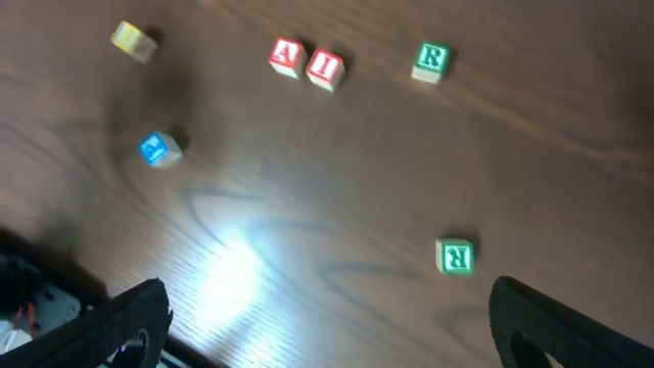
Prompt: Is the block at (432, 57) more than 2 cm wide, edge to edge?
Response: Yep.

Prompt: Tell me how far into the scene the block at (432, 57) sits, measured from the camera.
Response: 13.3 in.

